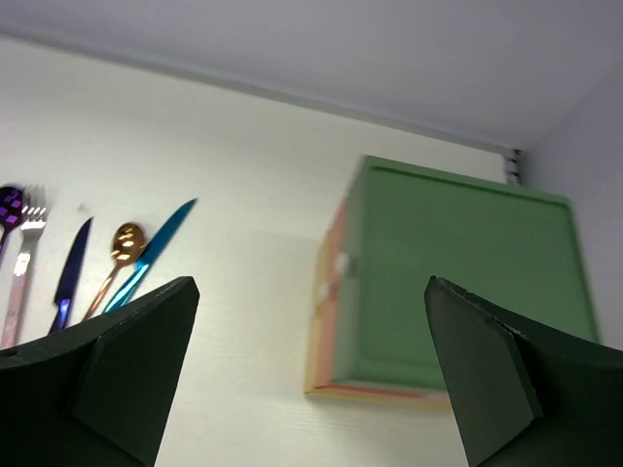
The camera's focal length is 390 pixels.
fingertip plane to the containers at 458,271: 9.1 cm
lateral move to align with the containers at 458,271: right: 11.7 cm
